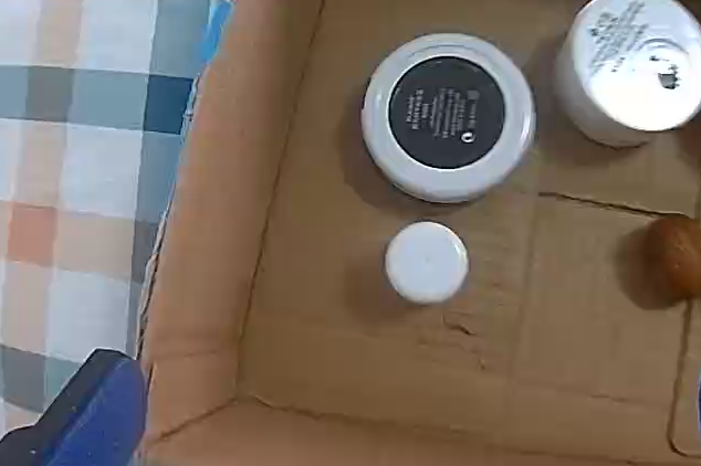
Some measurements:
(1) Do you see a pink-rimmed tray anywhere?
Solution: no
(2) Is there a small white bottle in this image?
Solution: yes
